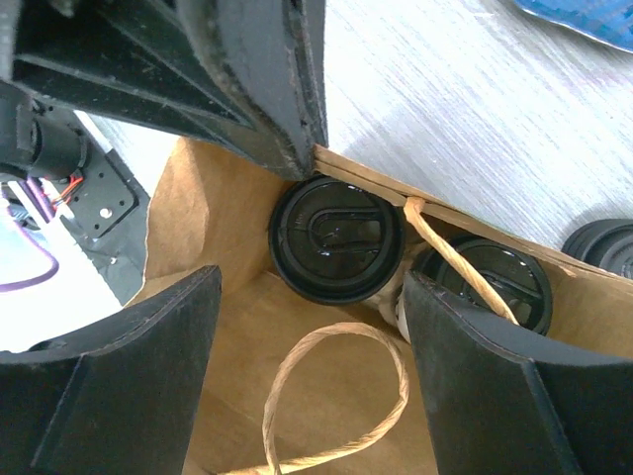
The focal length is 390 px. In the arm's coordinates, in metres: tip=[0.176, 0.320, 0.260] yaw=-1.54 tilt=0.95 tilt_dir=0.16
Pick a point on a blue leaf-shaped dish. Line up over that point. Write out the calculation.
Blue leaf-shaped dish: at (605, 20)
Going straight down, the gripper lands at: (339, 275)
Gap right in the image ≈ 0.218 m
Gap up in the image ≈ 0.219 m
Image right, in the arm's axes = (cos(yaw), sin(yaw)) = (cos(-1.54), sin(-1.54)) = (0.031, -1.000)
Image up, in the arm's axes = (-sin(yaw), cos(yaw)) = (1.000, 0.031)
Move = gap right · image right + gap up · image up = 0.218 · (0.031, -1.000) + 0.219 · (1.000, 0.031) = (0.226, -0.211) m
Goal = tip + move = (0.176, 0.320) + (0.226, -0.211) = (0.402, 0.109) m
Length of the move = √(0.226² + (-0.211)²) = 0.309 m
Lined up to begin with (within 0.02 m)? 0.309 ≥ 0.02, so no
